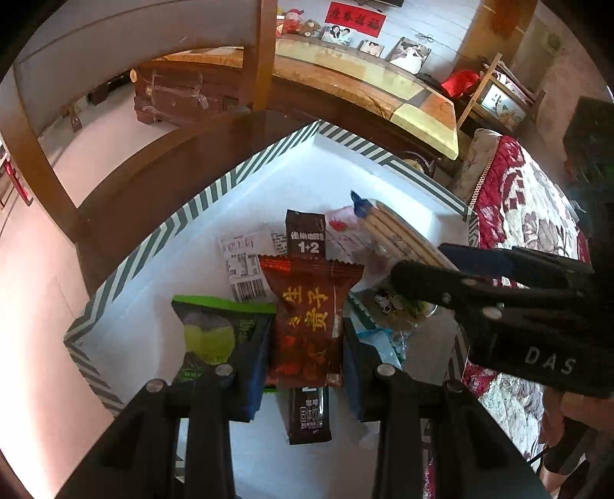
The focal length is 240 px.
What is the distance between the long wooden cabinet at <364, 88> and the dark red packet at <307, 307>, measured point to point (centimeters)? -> 57.0
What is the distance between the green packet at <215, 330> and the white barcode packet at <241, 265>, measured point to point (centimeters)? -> 5.8
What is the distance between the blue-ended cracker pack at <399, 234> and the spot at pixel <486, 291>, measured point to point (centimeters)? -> 6.8
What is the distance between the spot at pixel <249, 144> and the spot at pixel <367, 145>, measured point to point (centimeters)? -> 14.1
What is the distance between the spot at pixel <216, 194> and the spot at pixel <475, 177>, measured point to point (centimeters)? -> 50.1
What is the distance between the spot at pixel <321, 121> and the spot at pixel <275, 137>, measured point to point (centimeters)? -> 6.6
